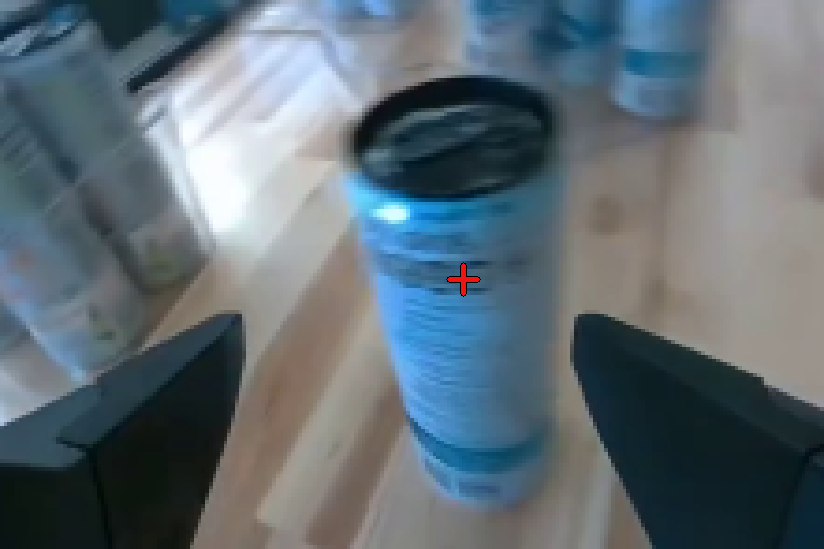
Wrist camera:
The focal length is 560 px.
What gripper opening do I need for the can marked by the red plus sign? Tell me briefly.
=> In reality, the can marked by the red plus sign is 5 centimeters wide.
